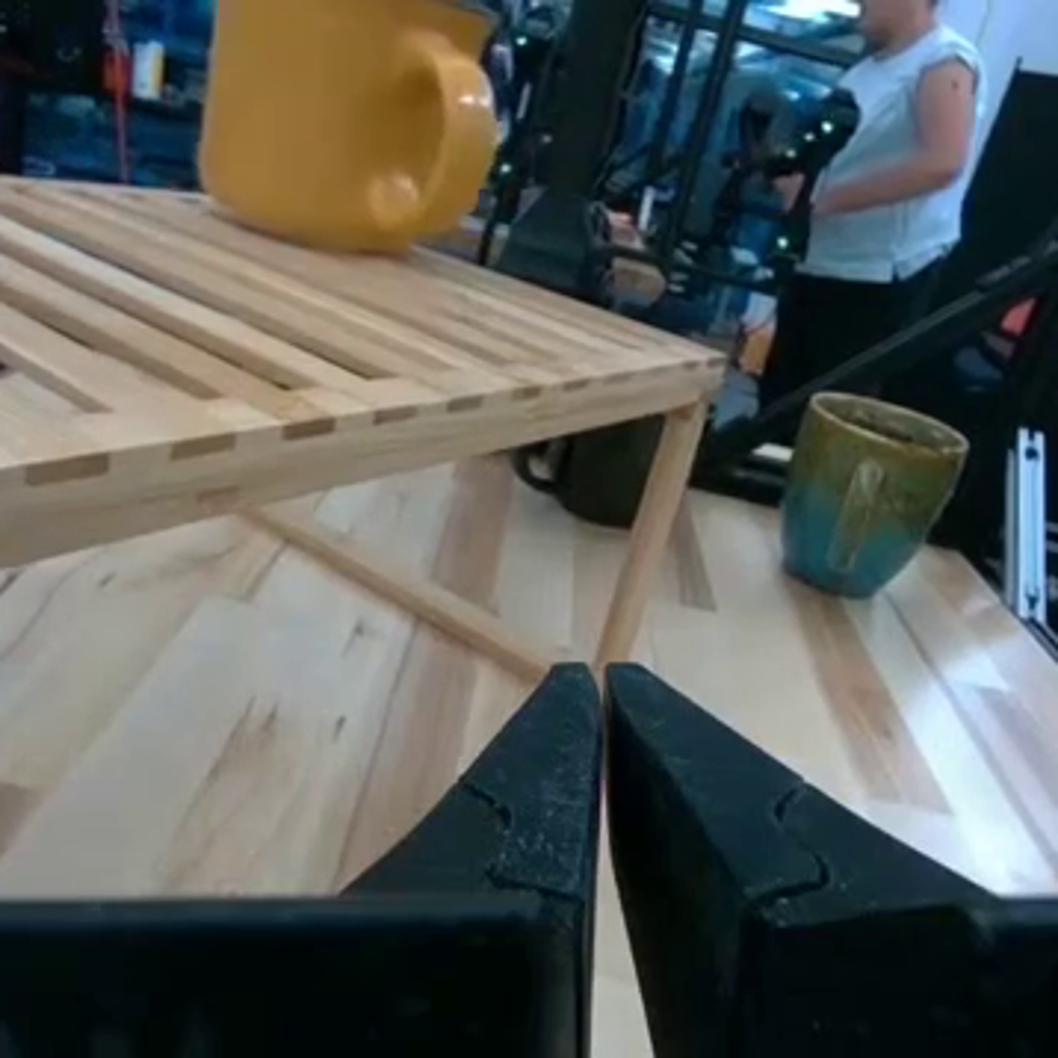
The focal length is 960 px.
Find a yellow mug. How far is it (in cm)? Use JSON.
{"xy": [344, 119], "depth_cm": 34.4}
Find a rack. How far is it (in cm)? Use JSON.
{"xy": [90, 353], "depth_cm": 21.4}
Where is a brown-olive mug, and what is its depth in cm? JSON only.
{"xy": [876, 495], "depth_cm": 61.4}
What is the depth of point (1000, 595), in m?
0.744
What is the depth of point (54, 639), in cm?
39.5
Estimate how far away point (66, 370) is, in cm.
20.0
